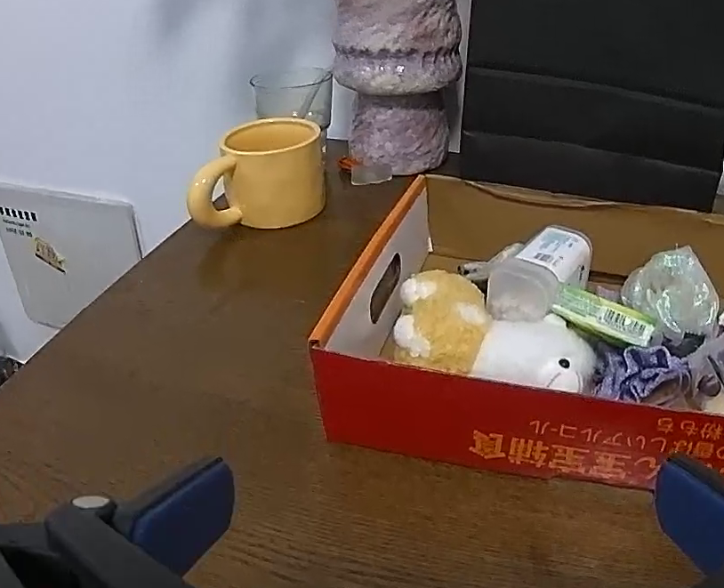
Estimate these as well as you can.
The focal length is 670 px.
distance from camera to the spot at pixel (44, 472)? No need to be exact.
37 cm.

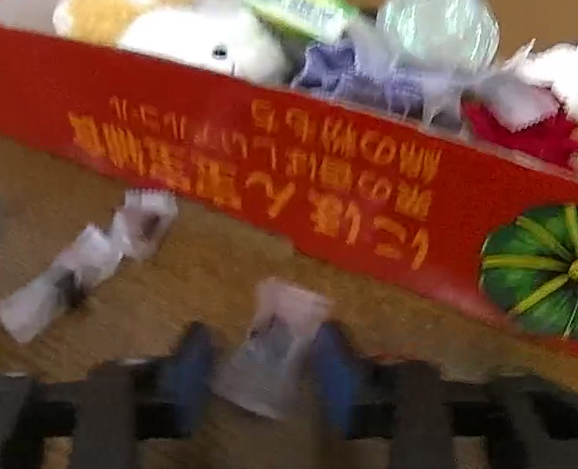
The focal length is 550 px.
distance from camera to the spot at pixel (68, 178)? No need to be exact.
23 cm.

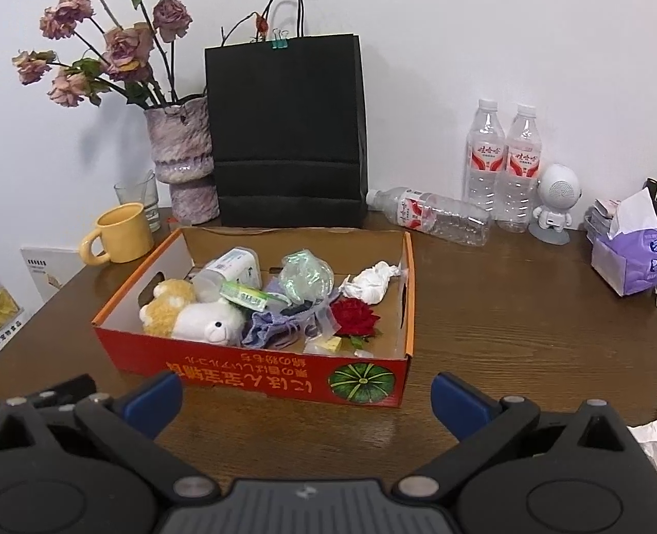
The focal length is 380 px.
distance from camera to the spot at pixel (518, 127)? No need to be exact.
55 cm.

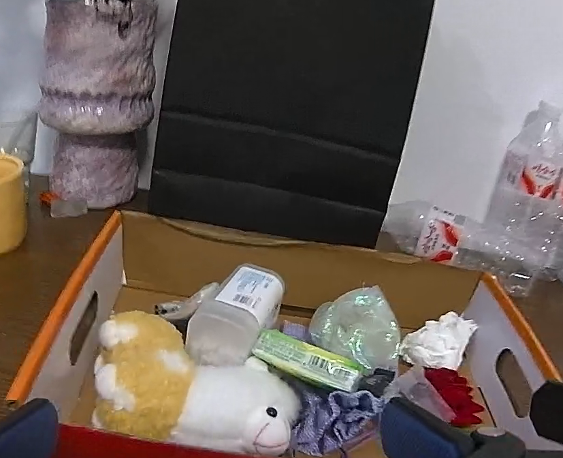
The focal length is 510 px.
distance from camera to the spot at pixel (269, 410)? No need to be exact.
27 cm.

